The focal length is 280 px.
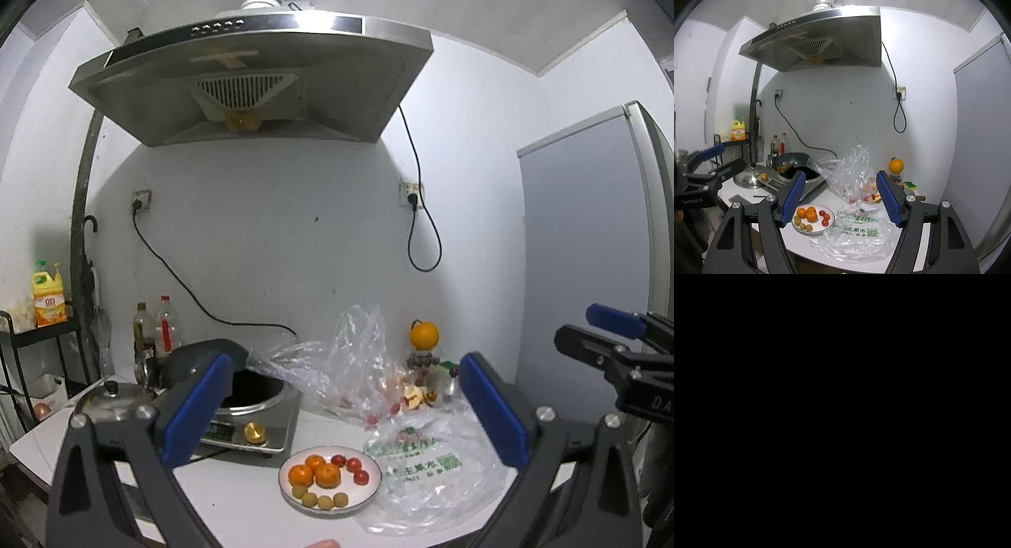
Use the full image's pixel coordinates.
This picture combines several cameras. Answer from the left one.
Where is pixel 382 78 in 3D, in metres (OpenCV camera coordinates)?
(0.104, -0.463, 0.531)

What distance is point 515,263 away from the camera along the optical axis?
98.6 cm

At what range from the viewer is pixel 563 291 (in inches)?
23.57

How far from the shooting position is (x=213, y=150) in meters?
0.86

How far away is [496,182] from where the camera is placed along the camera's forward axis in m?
0.97

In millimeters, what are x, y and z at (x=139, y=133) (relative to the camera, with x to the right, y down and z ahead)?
(-699, -498, 694)

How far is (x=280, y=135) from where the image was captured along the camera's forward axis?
868 millimetres

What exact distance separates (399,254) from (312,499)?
78.2 cm

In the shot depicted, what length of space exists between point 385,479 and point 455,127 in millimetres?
1195

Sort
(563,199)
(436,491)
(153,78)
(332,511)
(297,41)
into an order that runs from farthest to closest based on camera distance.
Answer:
1. (563,199)
2. (153,78)
3. (297,41)
4. (436,491)
5. (332,511)

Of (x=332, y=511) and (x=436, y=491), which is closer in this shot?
(x=332, y=511)

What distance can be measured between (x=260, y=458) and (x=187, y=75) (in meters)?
0.91

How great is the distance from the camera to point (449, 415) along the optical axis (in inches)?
20.04

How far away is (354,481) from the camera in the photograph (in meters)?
0.38

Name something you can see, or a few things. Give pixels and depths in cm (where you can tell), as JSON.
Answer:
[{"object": "dark wok", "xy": [237, 392]}, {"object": "clear bag", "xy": [354, 368]}, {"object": "printed plastic bag", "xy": [425, 477], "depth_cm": 39.1}, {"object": "pot lid", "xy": [114, 398]}, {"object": "black rack", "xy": [34, 341]}, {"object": "orange", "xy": [424, 336], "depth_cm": 81.0}]

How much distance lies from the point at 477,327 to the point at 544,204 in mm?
538

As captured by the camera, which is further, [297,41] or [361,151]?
[361,151]

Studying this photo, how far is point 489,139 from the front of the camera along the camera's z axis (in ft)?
3.17
